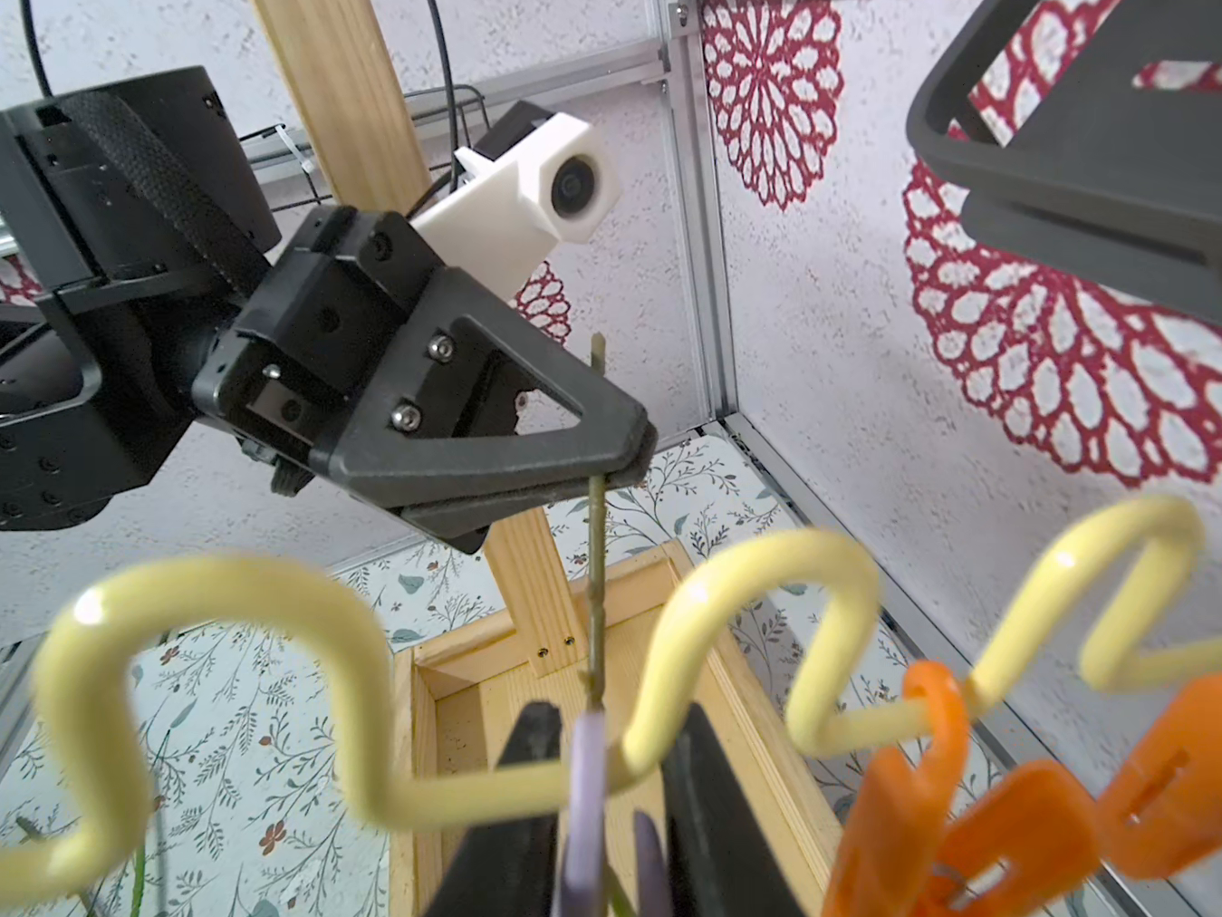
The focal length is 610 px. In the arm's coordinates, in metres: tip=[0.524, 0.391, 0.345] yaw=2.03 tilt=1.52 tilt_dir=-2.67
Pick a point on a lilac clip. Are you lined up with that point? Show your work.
Lilac clip: pixel (584, 801)
Where the gripper would land if lowered straight down: below the image
Offset right in the image ≈ 0.001 m
Offset up in the image ≈ -0.019 m, after correcting for the viewing angle (in raw pixels, the point is above the landing spot)
Image right, in the arm's axes = (cos(yaw), sin(yaw)) = (cos(2.03), sin(2.03)) = (-0.443, 0.896)
Image up, in the arm's axes = (-sin(yaw), cos(yaw)) = (-0.896, -0.443)
Move = offset right * image right + offset up * image up = 0.001 * (-0.443, 0.896) + (-0.019) * (-0.896, -0.443) = (0.017, 0.009) m
Target = tip + move = (0.524, 0.391) + (0.017, 0.009) = (0.541, 0.400) m
Length of the move = sqrt(0.017^2 + 0.009^2) = 0.019 m
Lined up (within 0.02 m)? 0.019 < 0.02, so yes
